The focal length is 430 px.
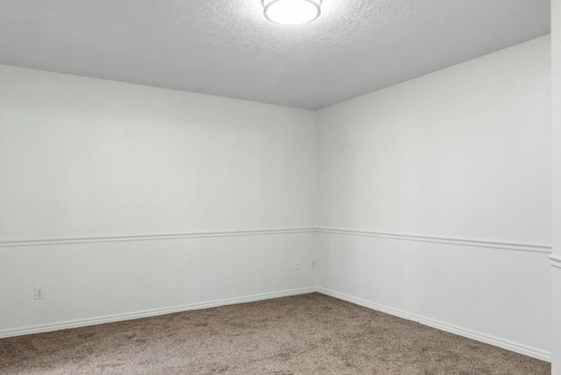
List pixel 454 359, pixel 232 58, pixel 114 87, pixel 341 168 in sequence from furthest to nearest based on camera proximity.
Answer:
1. pixel 341 168
2. pixel 114 87
3. pixel 232 58
4. pixel 454 359

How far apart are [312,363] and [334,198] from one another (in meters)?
2.68

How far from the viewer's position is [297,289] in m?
5.66

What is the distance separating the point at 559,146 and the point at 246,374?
8.22ft

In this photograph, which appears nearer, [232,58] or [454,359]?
[454,359]

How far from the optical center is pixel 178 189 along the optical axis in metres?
4.90

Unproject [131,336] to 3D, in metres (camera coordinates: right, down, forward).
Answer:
(-1.37, 1.38, 3.94)

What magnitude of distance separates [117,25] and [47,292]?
2644 millimetres

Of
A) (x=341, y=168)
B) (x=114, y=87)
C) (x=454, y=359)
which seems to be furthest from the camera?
(x=341, y=168)

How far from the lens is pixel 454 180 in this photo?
3.99 meters

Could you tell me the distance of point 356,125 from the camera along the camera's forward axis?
5.21 m

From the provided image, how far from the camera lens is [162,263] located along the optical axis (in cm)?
475

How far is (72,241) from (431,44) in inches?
149

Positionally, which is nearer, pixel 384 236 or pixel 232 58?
pixel 232 58

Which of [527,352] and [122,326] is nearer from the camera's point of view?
[527,352]

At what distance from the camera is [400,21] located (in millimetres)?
3007

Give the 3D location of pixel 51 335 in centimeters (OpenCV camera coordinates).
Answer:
(-213, 138, 399)

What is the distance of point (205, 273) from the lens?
502cm

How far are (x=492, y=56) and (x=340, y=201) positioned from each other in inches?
97.3

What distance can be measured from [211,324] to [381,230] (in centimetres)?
211

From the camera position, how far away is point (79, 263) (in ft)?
14.2

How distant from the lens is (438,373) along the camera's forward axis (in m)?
2.98

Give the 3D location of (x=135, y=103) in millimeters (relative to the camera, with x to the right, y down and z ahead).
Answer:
(-1562, -902, 4665)
